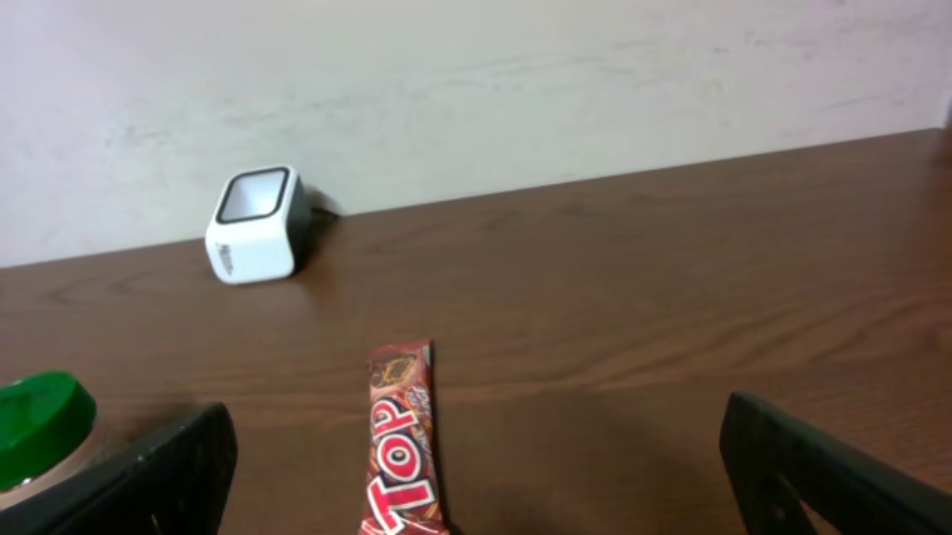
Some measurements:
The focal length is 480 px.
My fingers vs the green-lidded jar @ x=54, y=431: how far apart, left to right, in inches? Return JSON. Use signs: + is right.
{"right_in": -8.4}
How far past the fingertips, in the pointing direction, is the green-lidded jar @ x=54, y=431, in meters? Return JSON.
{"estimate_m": 0.113}
